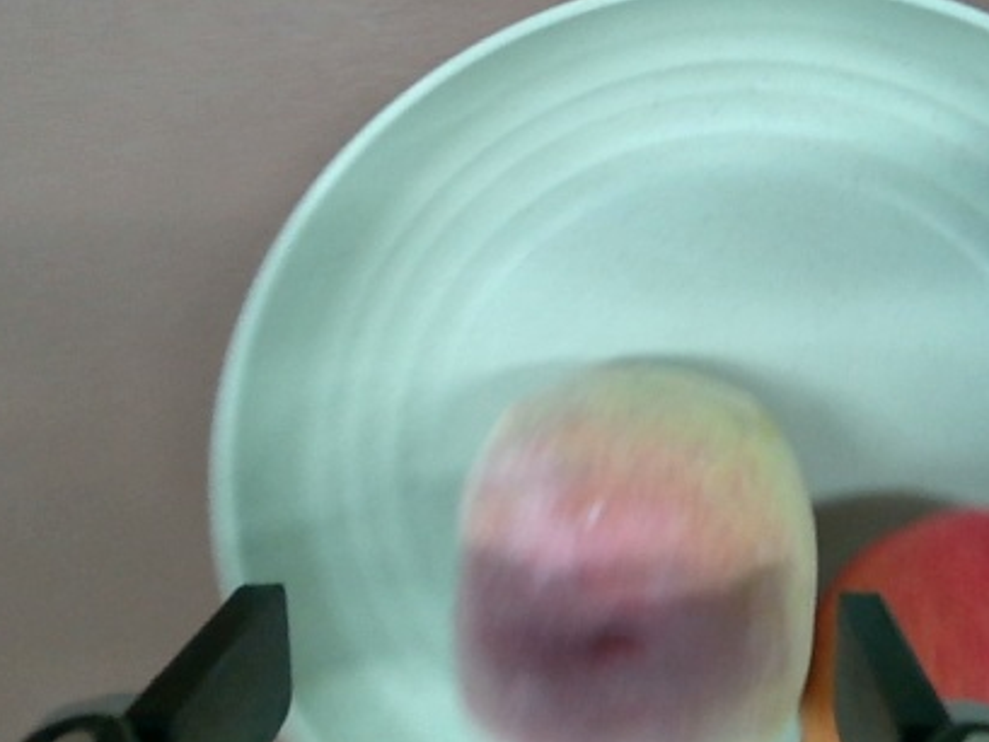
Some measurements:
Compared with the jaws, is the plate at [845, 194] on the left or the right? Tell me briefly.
Right!

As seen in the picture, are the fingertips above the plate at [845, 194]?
No.

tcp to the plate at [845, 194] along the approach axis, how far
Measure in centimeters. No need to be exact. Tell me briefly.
Roughly 5 cm ahead of the tips.

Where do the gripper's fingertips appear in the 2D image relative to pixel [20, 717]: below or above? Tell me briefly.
The gripper's fingertips appear above pixel [20, 717] in the 2D image.

